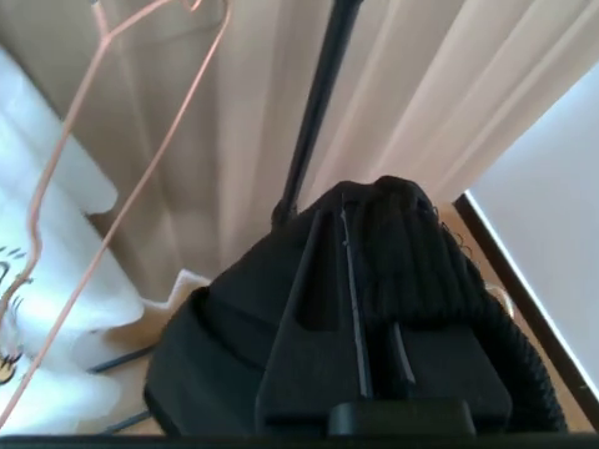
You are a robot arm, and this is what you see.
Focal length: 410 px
### How far does pixel (100, 140) sit from pixel (16, 180)?
A) 14.7 cm
B) 30.2 cm
C) 3.5 cm
D) 7.1 cm
A

### Is pixel (512, 119) farther from the camera than pixel (100, 140), or is it the other way around?
A) pixel (100, 140)
B) pixel (512, 119)
B

### depth of pixel (530, 124)
A) 48.6 cm
B) 76.4 cm
C) 30.9 cm
D) 120.0 cm
D

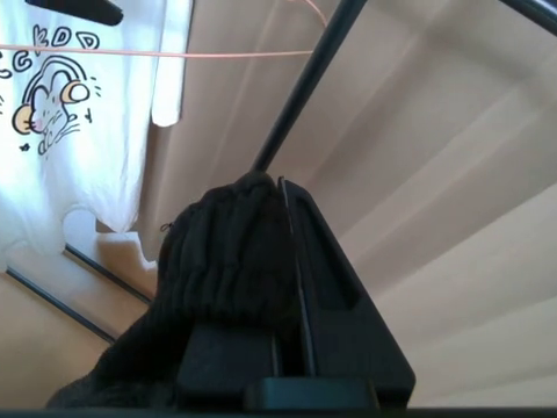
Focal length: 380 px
### How far does pixel (261, 79) sit from pixel (30, 33)?
A) 25.7 cm
B) 53.1 cm
C) 36.9 cm
C

### Is pixel (78, 53) farther from the camera than pixel (51, 362), or is it the other way around?
A) pixel (51, 362)
B) pixel (78, 53)
A

### depth of pixel (261, 79)
A) 33.7 cm
B) 68.3 cm
B

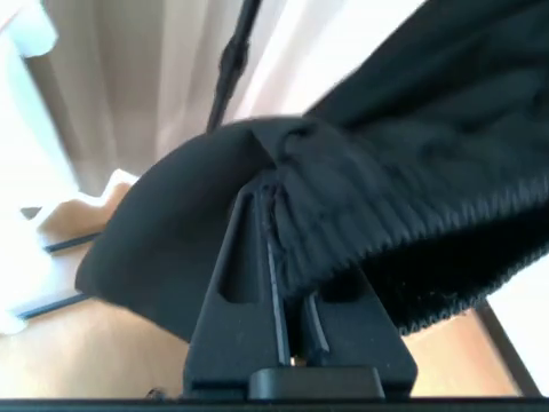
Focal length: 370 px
### How far does pixel (93, 160) sit from pixel (82, 110)?
A) 12.8 cm
B) 20.6 cm
C) 8.0 cm
D) 33.1 cm
B

### Is pixel (254, 100) farther from the camera than pixel (58, 142), or is it the other way around?
A) pixel (58, 142)
B) pixel (254, 100)
B

### depth of pixel (82, 337)
A) 54.1 cm
B) 332.8 cm
C) 181.6 cm
D) 99.1 cm
D

